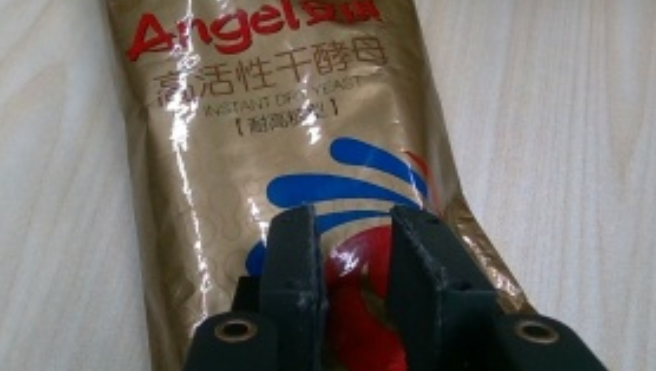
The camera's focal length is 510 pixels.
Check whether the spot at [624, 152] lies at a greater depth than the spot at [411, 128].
yes
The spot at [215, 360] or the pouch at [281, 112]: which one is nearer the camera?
the spot at [215, 360]
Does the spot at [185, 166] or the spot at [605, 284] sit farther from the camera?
the spot at [605, 284]
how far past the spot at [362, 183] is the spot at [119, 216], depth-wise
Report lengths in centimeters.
roughly 2.2 centimeters
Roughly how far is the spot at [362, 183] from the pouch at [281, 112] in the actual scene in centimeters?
roughly 2.6 centimeters
